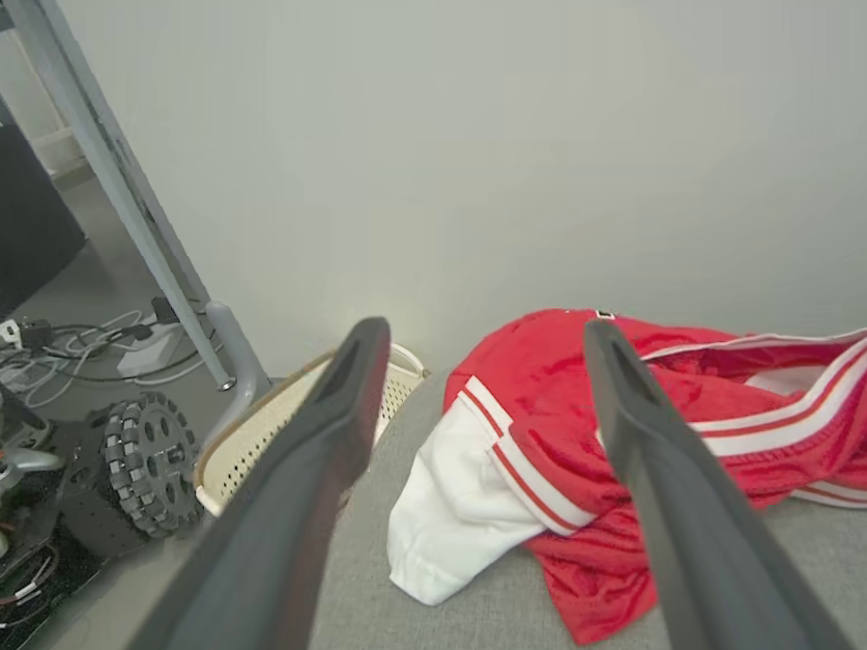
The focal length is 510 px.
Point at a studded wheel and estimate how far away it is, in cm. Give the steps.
Position in the image: (150, 442)
Opposite edges: (137, 398), (171, 531)
Size in the image = √((171 − 137)² + (531 − 398)²) = 137 px
Physical size ≈ 18.7 cm
Depth = focal length × physical size / size in the image = 510 × 18.7 / 137 = 69.6 cm
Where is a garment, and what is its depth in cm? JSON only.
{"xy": [827, 421], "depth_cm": 22.7}
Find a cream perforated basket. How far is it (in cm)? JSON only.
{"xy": [233, 452], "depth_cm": 69.3}
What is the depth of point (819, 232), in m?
0.57
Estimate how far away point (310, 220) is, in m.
0.71
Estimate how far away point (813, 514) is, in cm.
24.3
